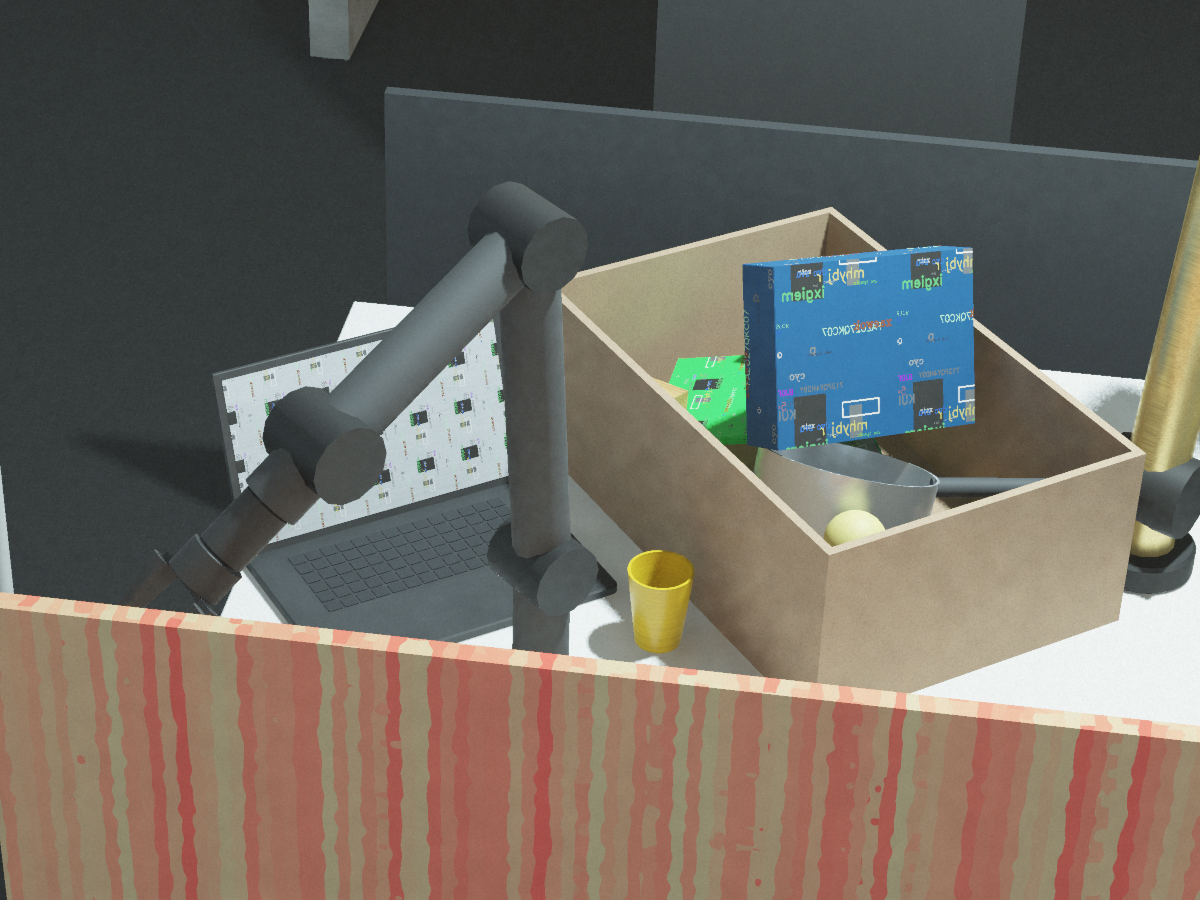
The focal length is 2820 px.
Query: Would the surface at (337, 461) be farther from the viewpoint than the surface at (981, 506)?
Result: No
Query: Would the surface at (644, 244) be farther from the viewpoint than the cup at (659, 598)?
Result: Yes
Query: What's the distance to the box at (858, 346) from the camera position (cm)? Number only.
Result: 304
